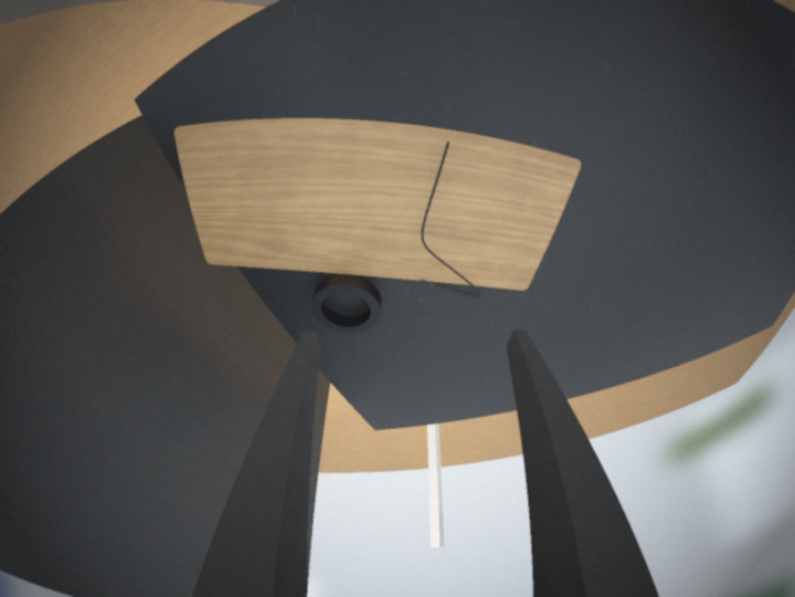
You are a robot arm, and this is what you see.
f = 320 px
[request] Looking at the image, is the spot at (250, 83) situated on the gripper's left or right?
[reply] left
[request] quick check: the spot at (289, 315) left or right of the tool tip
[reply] Confirmed: left.
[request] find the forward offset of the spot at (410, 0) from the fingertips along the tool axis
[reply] 0.281 m ahead.
